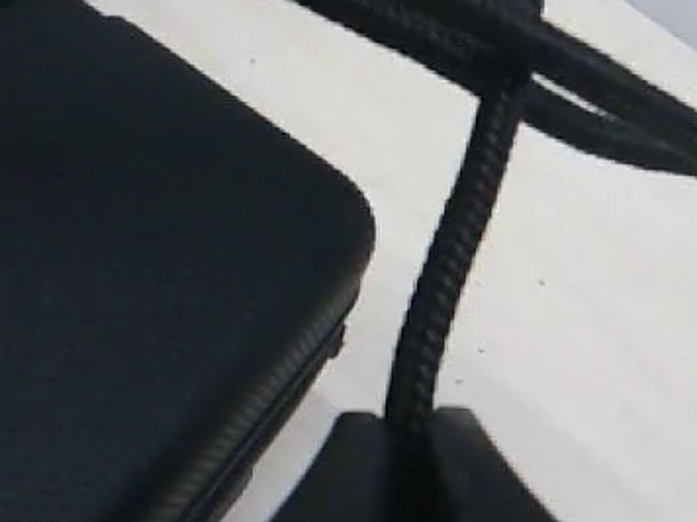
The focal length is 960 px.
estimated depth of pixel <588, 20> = 37 centimeters
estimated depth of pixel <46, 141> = 15 centimeters
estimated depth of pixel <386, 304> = 24 centimeters
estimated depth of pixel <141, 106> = 16 centimeters
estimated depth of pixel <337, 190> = 17 centimeters
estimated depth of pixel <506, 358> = 24 centimeters
